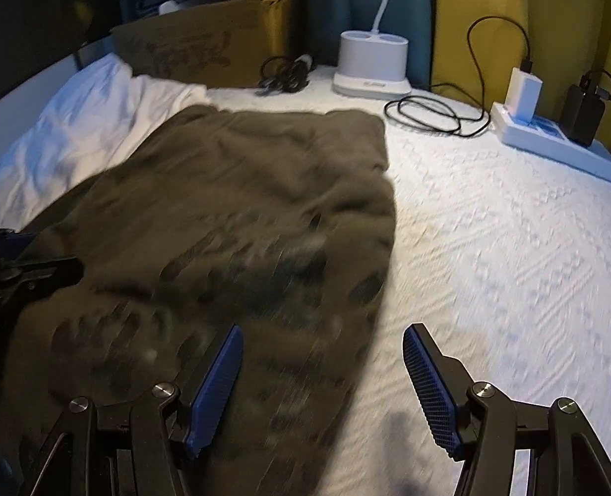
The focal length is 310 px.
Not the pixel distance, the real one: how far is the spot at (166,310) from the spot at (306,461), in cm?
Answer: 9.1 centimetres
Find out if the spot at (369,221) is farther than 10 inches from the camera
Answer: no
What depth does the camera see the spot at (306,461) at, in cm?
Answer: 9.8 centimetres
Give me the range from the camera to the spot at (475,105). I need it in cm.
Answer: 33.9 centimetres
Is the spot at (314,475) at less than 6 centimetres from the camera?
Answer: no
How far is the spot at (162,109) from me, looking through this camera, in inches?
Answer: 10.9 inches
